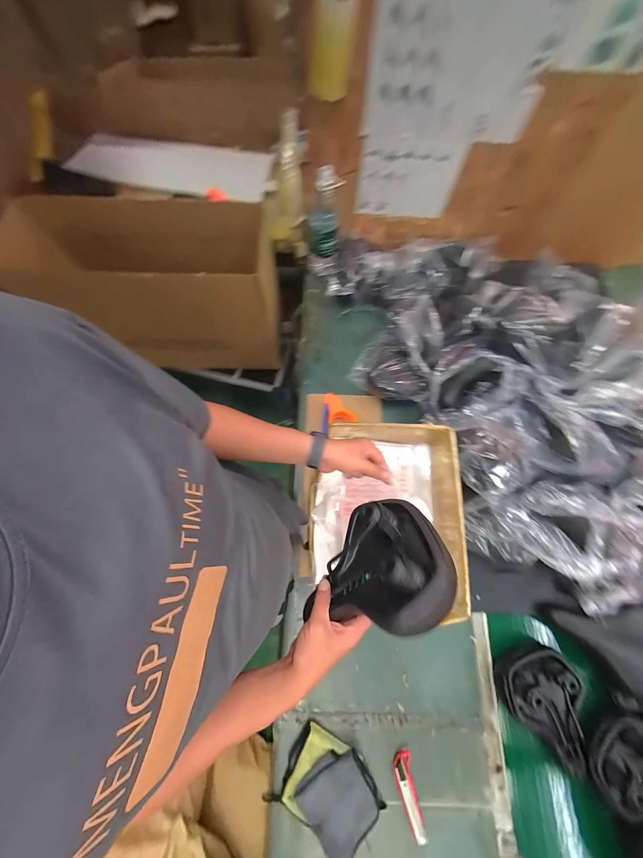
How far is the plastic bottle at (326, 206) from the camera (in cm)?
91.8
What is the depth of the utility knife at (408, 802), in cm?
61.4
